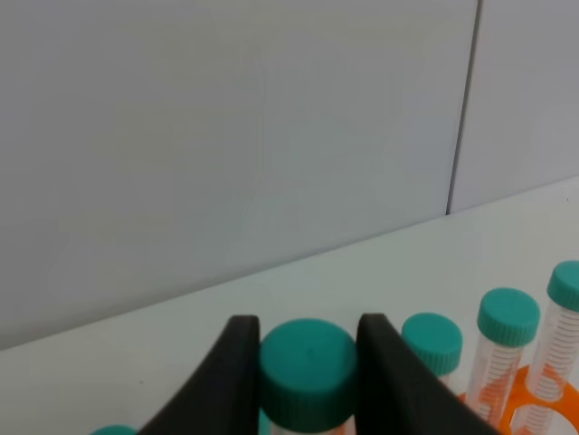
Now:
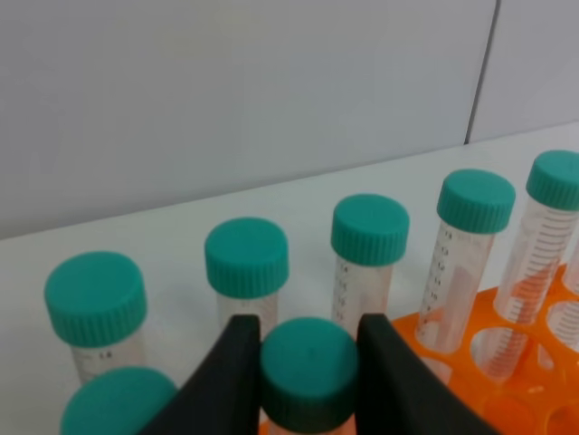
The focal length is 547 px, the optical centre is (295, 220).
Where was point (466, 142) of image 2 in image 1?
[447, 213]
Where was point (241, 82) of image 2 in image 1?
[232, 185]
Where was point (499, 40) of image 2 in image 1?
[470, 123]
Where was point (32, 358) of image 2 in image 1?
out of view
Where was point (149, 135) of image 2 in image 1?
[150, 239]
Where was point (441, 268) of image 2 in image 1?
hidden
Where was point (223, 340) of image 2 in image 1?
on the gripper
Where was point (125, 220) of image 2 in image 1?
[130, 318]
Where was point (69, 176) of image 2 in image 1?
[77, 282]
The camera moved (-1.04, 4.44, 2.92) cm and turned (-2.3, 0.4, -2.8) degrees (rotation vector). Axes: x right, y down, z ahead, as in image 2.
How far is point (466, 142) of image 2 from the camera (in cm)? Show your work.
Same point in image 1: (447, 213)
Lens distortion: small
Without the rotation = (447, 213) rotated by (2.3, -0.4, 2.8) degrees = (444, 198)
Disparity in y = 198 - 142 = 56 px
Pixels from centre = 198 - 220 = -22 px
Depth = (focal length * move down - pixels from centre * move ahead) / disparity = (547 * 4.44 - (-22) * 2.92) / 56 = (2428.68 - (-64.24)) / 56 = 2492.92 / 56 = 44.5 cm
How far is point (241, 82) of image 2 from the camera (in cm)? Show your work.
Same point in image 1: (232, 185)
Lens distortion: small
Without the rotation = (232, 185) rotated by (2.3, -0.4, 2.8) degrees = (230, 160)
Disparity in y = 160 - 82 = 78 px
Pixels from centre = 160 - 220 = -60 px
Depth = (focal length * move down - pixels from centre * move ahead) / disparity = (547 * 4.44 - (-60) * 2.92) / 78 = (2428.68 - (-175.2)) / 78 = 2603.88 / 78 = 33.4 cm
